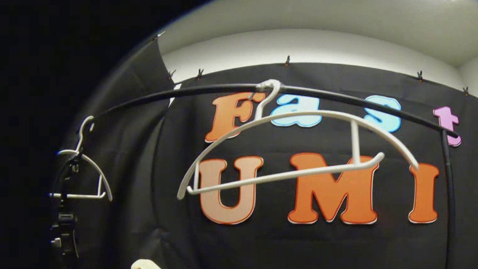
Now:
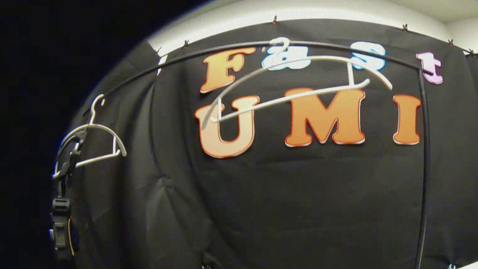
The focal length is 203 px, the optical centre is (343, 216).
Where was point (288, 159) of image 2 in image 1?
[291, 237]
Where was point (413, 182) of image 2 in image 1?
[429, 264]
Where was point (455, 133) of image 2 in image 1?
[474, 204]
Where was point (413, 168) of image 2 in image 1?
[429, 249]
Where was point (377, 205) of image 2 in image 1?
out of view
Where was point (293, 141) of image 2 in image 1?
[297, 217]
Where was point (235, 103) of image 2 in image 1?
[237, 163]
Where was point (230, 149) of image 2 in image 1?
[230, 216]
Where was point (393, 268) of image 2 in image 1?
out of view
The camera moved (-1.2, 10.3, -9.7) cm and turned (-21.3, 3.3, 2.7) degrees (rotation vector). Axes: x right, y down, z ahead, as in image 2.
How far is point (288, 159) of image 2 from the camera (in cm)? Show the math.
Match in image 1: (291, 237)
Lens distortion: too large to triangulate
Estimated depth ~ 90.6 cm
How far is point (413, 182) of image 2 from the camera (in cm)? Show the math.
Match in image 1: (429, 264)
Lens distortion: too large to triangulate
Estimated depth ~ 105.2 cm
